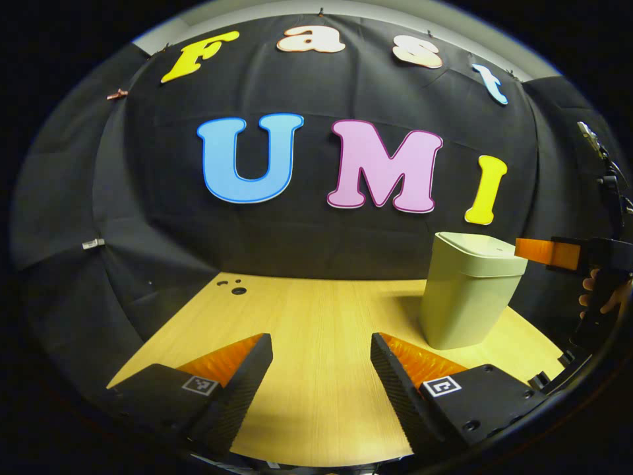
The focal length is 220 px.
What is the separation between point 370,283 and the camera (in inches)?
31.22

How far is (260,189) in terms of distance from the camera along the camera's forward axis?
0.63 m

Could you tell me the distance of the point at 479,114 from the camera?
0.50m

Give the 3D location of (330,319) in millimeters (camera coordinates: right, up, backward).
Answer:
(36, -263, -564)

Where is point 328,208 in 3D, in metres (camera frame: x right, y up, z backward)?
(0.035, 0.102, -0.668)

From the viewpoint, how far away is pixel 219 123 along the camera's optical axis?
0.55 m

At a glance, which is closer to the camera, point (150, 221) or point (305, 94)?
point (305, 94)

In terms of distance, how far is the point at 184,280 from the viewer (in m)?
0.74

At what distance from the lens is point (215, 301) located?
62.3 centimetres

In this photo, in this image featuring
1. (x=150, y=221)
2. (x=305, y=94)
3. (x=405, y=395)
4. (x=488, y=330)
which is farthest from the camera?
(x=150, y=221)

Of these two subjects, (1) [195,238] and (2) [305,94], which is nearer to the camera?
(2) [305,94]

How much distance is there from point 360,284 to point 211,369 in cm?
74.9

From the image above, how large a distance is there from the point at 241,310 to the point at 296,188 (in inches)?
17.96

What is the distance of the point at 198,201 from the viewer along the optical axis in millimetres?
641

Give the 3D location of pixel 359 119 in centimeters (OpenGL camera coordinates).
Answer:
(12.7, 41.9, -56.5)

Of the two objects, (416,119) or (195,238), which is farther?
(195,238)

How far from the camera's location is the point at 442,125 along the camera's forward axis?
0.55m

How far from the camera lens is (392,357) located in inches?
4.02

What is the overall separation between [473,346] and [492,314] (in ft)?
0.43

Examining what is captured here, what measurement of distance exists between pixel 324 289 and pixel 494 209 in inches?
30.38

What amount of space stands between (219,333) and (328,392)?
1.068 feet

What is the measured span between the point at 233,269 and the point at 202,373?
2.530ft

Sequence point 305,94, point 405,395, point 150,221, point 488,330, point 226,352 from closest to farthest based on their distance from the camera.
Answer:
1. point 405,395
2. point 226,352
3. point 488,330
4. point 305,94
5. point 150,221
